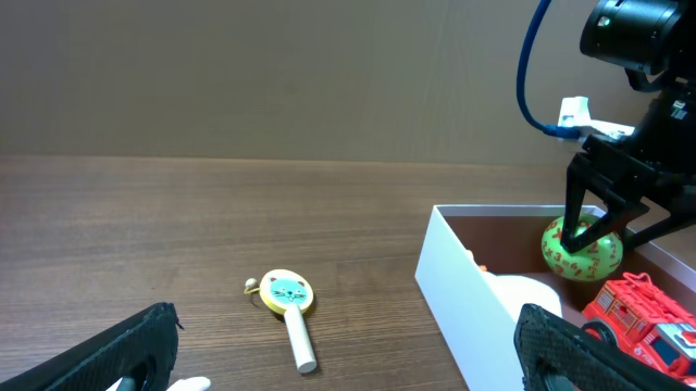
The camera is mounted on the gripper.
**Question:** How far is the ball @ x=588, y=265 from my fingertips? Roughly is fine.
**Answer:** 318 mm

**Question:** how far sideways is the yellow disc @ x=286, y=289 from the tool tip
Roughly is fine.
**Answer:** left 57 mm

**Question:** How far ahead along the tool axis is the yellow disc @ x=286, y=289 from the TCP? Roughly is fine.
**Answer:** 181 mm

